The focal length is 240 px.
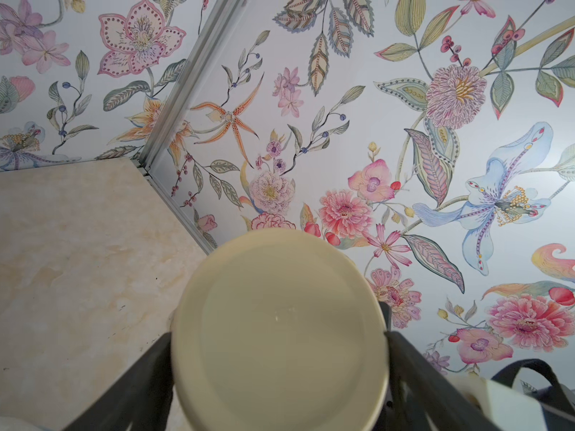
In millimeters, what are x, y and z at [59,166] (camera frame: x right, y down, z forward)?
(-491, -99, 507)

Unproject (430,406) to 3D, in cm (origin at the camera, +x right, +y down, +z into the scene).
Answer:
(4.1, 5.1, 7.0)

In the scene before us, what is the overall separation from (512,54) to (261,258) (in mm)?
537

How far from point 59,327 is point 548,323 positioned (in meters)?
0.87

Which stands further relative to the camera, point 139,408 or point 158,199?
point 158,199

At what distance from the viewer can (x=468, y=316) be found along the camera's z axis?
531 mm

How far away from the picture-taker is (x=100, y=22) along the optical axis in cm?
37.0

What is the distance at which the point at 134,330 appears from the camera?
1.441 ft

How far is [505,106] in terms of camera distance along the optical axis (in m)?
0.41

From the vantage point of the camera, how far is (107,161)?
598 millimetres

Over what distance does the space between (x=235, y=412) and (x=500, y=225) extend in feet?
1.87

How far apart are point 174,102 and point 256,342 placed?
0.67 m

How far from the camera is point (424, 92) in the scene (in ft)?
1.45

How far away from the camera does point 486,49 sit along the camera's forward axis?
397mm

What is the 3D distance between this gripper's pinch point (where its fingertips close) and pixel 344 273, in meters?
0.04

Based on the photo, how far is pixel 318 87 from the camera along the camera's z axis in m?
0.50

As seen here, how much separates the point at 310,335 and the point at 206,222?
679 mm

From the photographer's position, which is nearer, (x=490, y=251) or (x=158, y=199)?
(x=490, y=251)

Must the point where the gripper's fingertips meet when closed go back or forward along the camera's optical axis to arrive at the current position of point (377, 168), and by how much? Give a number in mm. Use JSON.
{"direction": "forward", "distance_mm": 412}

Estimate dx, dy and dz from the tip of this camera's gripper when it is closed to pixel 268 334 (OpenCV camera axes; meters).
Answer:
(-0.005, -0.010, -0.011)

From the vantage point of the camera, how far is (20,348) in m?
0.33

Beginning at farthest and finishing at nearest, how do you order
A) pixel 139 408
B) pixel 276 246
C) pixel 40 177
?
pixel 40 177, pixel 276 246, pixel 139 408

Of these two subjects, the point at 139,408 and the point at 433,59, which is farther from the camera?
the point at 433,59

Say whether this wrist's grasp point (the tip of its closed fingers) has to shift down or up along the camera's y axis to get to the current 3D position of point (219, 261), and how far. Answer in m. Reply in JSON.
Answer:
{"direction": "up", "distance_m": 0.032}

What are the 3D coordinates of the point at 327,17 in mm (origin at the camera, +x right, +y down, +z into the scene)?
(77, -359, 462)

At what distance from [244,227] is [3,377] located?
47.1 centimetres

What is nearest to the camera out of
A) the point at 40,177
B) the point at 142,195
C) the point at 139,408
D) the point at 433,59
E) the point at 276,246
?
the point at 139,408
